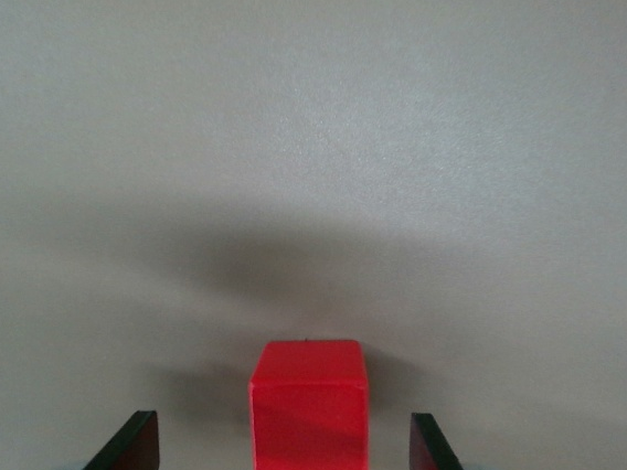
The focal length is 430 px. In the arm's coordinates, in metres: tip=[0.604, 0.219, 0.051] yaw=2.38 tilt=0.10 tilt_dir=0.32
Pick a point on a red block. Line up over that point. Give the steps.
Red block: at (307, 388)
Spot straight below the gripper: (285, 422)
Gap right in the image: about 0.010 m
Gap up in the image: about 0.016 m
Image right, in the arm's axes = (cos(yaw), sin(yaw)) = (cos(2.38), sin(2.38)) = (-0.724, 0.690)
Image up, in the arm's axes = (-sin(yaw), cos(yaw)) = (-0.690, -0.724)
Move = gap right * image right + gap up * image up = 0.010 * (-0.724, 0.690) + 0.016 * (-0.690, -0.724) = (-0.018, -0.005) m
New position = tip + move = (0.604, 0.219) + (-0.018, -0.005) = (0.586, 0.214) m
Length of the move = sqrt((-0.018)^2 + (-0.005)^2) = 0.019 m
Lined up to begin with (within 0.02 m)? 0.019 < 0.02, so yes
